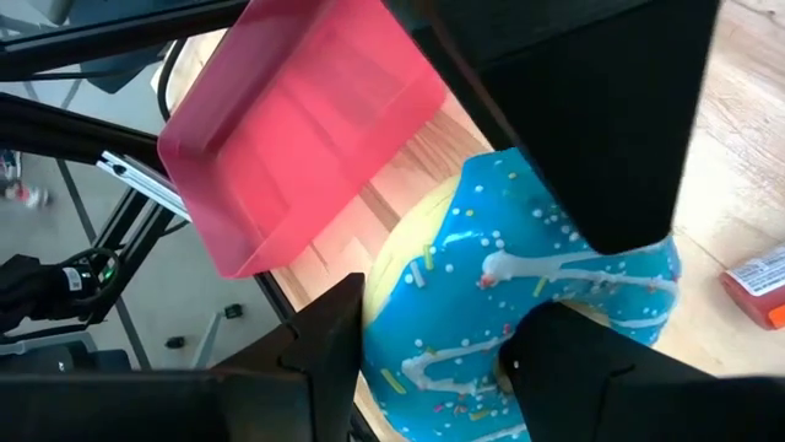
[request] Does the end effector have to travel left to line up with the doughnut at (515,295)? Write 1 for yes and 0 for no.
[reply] 0
